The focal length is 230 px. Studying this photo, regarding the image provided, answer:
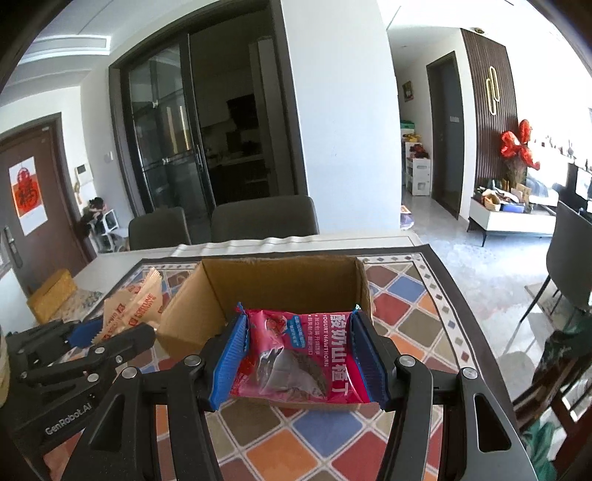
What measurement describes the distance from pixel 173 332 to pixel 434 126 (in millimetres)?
3611

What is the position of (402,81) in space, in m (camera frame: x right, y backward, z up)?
(1.874, -2.931, 3.160)

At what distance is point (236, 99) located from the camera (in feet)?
9.145

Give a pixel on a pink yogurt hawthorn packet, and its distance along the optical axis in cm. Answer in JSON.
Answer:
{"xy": [296, 355], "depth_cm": 10.4}

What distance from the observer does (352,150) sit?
4.017 feet

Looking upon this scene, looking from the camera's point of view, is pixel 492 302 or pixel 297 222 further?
pixel 492 302

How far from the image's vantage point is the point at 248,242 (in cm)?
71.7

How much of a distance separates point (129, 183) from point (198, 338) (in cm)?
194.2

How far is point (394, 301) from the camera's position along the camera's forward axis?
0.409 metres

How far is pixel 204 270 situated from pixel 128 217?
199.2 cm

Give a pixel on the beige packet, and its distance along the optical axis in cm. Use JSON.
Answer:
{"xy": [130, 303], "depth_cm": 11.6}

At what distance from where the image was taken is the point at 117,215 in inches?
64.86

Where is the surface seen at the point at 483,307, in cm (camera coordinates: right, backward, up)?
(126.9, -115.9, -35.9)

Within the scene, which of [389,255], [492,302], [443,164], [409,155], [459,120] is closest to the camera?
[389,255]

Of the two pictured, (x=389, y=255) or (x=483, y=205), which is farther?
(x=483, y=205)

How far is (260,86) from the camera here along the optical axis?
4.131ft

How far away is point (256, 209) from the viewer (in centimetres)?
74.1

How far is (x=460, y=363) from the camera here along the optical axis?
10.22 inches

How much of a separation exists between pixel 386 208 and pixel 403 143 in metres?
2.610

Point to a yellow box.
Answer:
[52, 296]
